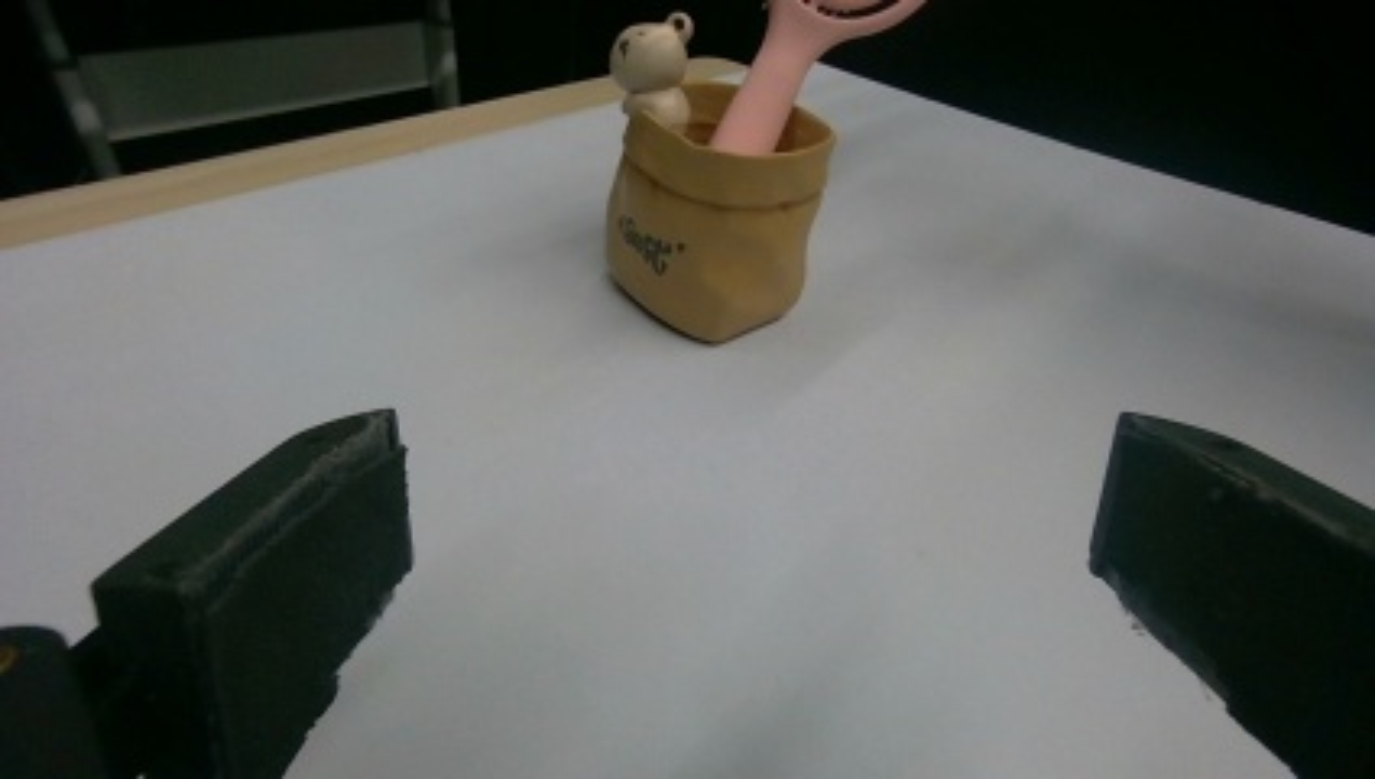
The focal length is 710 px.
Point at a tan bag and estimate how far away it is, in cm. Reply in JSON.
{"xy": [708, 209], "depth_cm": 24.2}
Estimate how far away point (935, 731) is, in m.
0.169
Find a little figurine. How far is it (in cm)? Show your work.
Location: (650, 43)
Opposite edges: (610, 68), (681, 71)
Size in the image = √((681 - 610)² + (71 - 68)²) = 71 px
Physical size ≈ 2.5 cm
Depth = focal length × physical size / size in the image = 710 × 2.5 / 71 = 25.0 cm
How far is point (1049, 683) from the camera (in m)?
0.183
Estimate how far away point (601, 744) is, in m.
0.158
